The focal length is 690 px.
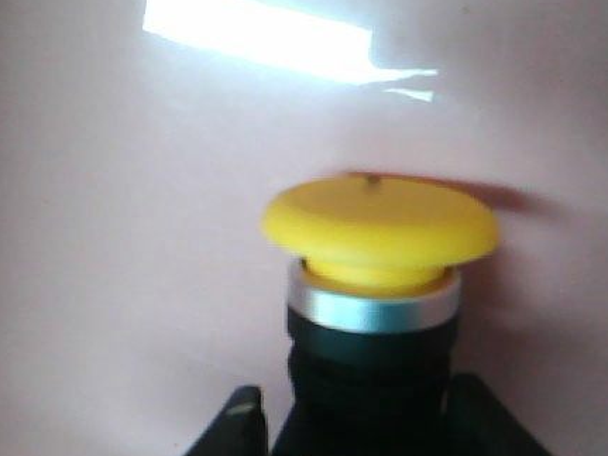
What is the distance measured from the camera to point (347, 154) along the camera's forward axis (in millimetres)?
134

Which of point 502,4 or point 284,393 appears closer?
point 502,4

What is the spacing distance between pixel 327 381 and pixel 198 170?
0.187ft

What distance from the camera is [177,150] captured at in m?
0.142

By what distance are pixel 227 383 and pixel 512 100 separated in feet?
0.274

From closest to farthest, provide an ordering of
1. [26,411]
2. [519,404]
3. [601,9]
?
[601,9] < [519,404] < [26,411]

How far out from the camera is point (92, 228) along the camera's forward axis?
0.150 m

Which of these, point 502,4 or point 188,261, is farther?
point 188,261

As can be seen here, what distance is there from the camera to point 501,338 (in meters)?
0.137

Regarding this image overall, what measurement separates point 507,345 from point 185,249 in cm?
6.9

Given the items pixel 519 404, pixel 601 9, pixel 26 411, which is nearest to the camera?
pixel 601 9

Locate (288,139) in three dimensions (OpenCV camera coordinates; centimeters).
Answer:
(-0.3, -1.7, 13.6)

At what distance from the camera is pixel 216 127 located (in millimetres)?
139

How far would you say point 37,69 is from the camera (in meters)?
0.144

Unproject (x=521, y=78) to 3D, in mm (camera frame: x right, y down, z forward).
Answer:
(39, -27, 124)

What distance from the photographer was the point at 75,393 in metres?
0.161

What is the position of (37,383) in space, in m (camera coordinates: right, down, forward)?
(-0.060, 0.035, 0.163)

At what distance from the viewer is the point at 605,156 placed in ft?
0.407

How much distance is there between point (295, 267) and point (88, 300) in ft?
0.210

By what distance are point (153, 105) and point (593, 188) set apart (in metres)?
0.086

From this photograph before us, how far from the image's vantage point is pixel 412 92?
0.129 metres

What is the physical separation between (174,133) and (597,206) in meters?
0.083

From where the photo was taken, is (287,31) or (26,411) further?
(26,411)
